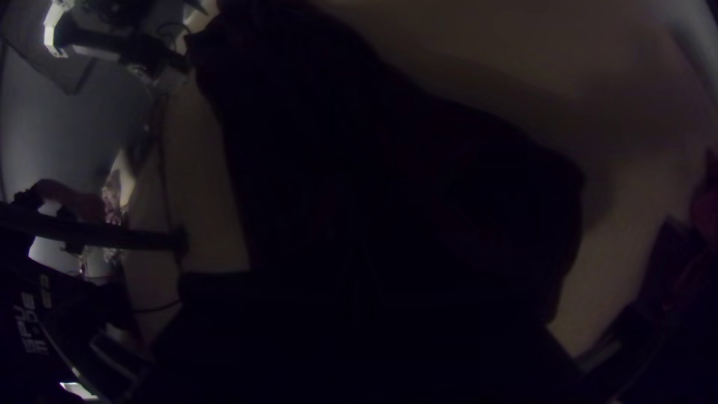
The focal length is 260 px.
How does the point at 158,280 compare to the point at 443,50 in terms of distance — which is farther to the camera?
the point at 158,280

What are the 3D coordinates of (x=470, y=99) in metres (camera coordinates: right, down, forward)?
(0.092, -0.060, 0.193)

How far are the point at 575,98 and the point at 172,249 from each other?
507mm

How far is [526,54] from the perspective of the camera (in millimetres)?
179

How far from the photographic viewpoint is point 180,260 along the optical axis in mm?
302

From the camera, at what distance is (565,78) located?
160 mm

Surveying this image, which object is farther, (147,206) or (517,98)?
(147,206)

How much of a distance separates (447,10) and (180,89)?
49.7 cm

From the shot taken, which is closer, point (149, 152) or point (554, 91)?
point (554, 91)

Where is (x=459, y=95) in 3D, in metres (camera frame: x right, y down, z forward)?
(0.084, -0.064, 0.198)

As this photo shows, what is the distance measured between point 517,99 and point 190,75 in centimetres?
53.9

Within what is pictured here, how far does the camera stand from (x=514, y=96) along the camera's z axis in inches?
7.04

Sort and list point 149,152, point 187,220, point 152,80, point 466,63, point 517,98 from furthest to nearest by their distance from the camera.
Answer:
point 149,152, point 152,80, point 187,220, point 466,63, point 517,98

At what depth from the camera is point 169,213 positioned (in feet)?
1.107

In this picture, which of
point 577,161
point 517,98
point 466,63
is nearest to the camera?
point 577,161

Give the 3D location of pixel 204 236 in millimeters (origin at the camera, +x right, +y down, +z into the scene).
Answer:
(-204, 86, 287)

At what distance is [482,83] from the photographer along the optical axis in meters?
0.192

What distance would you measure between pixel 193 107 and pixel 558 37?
51.8cm

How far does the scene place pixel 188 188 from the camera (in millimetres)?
321

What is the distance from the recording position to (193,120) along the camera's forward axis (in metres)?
0.356

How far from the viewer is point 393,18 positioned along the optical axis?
0.242 m

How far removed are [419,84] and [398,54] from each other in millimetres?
43

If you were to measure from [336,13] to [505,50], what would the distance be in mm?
202
